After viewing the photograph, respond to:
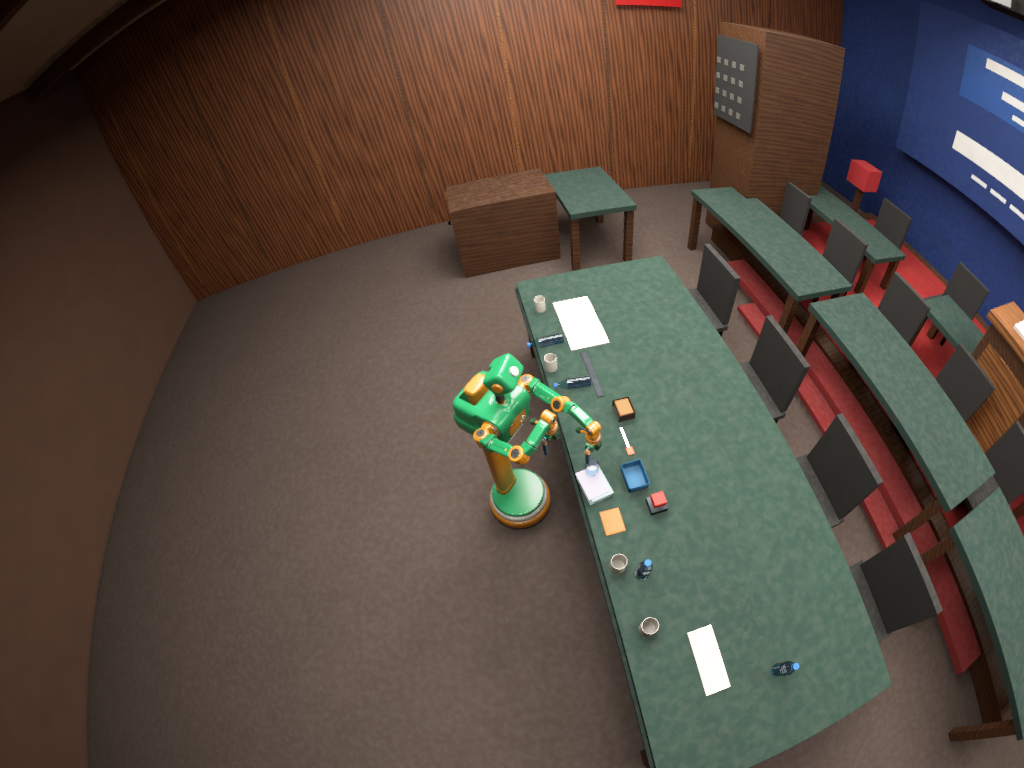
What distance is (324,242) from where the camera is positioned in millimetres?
5546

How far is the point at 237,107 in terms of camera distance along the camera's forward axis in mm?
3799

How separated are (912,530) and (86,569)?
23.399 feet

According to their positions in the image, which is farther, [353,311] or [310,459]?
[353,311]

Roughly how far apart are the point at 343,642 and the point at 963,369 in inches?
199.63

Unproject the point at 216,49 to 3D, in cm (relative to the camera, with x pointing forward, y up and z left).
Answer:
(315.7, 390.4, 344.9)

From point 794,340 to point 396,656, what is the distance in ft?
13.25

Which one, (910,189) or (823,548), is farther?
(910,189)

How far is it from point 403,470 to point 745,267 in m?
3.91

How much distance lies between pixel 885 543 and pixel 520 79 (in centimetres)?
589.5

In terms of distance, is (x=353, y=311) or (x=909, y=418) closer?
(x=909, y=418)

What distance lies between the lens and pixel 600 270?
3.31 m

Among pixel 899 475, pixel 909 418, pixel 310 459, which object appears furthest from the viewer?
pixel 310 459

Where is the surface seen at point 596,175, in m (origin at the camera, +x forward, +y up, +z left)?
(4.534, 2.390, -0.969)

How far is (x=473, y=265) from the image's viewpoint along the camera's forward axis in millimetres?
4641

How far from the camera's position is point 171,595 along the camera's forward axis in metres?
2.65

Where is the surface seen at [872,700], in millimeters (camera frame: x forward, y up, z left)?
(1569, -2048, -2332)

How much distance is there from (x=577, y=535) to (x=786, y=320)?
8.122 feet

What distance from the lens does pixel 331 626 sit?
8.196 feet

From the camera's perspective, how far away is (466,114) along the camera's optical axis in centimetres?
462.1

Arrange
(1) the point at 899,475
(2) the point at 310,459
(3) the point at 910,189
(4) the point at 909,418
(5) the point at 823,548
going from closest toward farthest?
(5) the point at 823,548 → (4) the point at 909,418 → (1) the point at 899,475 → (2) the point at 310,459 → (3) the point at 910,189

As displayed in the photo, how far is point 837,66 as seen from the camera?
8.920 ft

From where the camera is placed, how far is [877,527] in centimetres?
223.3
